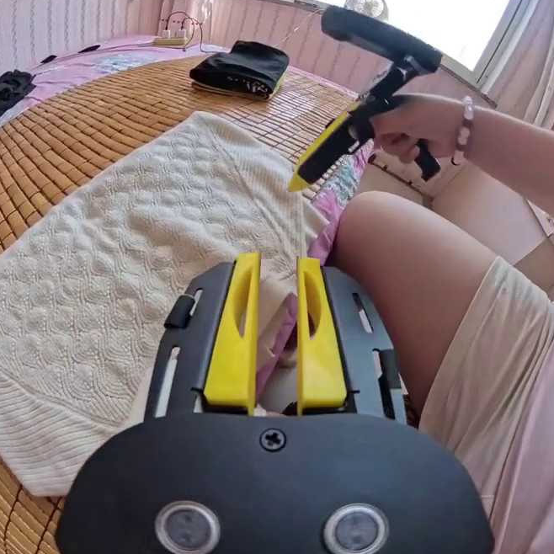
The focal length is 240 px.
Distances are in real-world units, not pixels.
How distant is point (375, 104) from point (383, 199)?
0.146 m

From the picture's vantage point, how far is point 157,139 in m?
0.301

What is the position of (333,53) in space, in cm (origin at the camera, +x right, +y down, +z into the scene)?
(32.1, -126.4, 94.4)

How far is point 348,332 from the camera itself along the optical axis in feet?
0.265

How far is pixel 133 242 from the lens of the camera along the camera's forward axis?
207 millimetres

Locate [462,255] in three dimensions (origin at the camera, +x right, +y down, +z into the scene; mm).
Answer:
(198, -19, 206)

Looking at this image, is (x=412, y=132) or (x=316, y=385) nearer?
(x=316, y=385)

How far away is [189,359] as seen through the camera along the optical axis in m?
0.072

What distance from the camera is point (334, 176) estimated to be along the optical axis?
37.8 cm

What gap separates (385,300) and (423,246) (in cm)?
7.8

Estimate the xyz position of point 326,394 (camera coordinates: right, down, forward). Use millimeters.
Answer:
(14, 34, 64)

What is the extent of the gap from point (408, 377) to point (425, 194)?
1.580 metres

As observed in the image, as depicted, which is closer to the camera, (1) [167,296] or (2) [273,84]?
(1) [167,296]

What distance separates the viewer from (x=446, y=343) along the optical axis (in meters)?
0.187

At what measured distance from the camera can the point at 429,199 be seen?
1.352 m

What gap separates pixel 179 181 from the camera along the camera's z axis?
269 mm

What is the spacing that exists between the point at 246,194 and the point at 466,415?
32.8 cm

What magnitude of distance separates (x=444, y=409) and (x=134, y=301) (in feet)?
0.940

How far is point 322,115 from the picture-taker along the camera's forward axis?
51.7cm

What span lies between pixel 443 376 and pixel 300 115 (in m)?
0.576

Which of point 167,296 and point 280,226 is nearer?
point 167,296

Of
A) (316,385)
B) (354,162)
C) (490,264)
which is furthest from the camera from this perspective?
(354,162)

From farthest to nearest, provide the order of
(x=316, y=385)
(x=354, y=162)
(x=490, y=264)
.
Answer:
(x=354, y=162) → (x=490, y=264) → (x=316, y=385)
